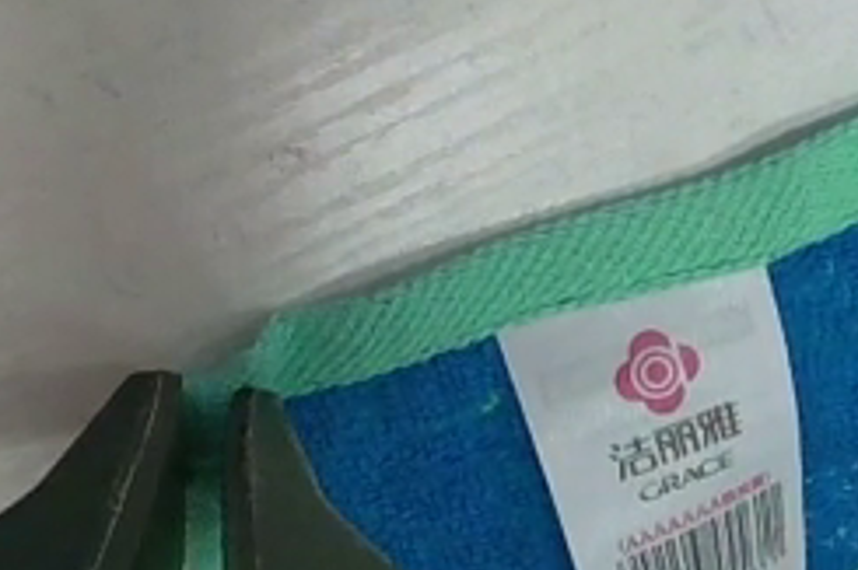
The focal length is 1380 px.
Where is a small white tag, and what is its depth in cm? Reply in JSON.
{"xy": [656, 400], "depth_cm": 15.3}
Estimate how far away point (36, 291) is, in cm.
14.5
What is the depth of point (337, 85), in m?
0.138
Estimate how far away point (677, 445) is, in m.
0.155
